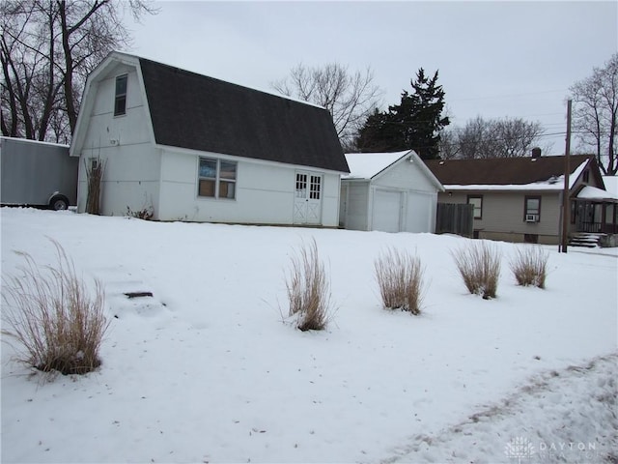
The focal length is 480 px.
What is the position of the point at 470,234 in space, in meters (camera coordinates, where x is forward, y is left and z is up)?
(25.67, -8.71, -0.13)

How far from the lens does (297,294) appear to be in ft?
20.7

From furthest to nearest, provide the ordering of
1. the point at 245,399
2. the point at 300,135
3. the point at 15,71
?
1. the point at 15,71
2. the point at 300,135
3. the point at 245,399

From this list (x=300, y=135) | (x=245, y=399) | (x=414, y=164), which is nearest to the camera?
(x=245, y=399)

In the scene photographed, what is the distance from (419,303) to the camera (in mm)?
7488

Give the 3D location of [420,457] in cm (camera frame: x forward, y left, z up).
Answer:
(349, -82, -165)

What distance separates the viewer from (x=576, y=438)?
14.1ft

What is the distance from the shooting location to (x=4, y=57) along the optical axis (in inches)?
1172

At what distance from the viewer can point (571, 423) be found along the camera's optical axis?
4434mm

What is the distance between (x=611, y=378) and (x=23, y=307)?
6.46 m

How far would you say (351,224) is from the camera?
22562 mm

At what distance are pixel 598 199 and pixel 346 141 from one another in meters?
23.2

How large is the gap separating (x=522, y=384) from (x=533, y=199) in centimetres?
2641

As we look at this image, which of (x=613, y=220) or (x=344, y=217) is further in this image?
(x=613, y=220)

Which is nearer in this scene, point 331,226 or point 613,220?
point 331,226

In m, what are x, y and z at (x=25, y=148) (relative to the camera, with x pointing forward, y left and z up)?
(18.19, 10.81, 3.18)

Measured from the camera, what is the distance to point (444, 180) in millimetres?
33062

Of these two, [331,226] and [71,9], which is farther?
[71,9]

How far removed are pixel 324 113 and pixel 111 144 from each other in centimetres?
938

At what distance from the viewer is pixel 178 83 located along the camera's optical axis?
15.9m

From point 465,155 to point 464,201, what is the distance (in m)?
26.5

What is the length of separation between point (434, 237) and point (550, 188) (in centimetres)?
1222

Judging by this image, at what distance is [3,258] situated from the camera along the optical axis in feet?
22.6
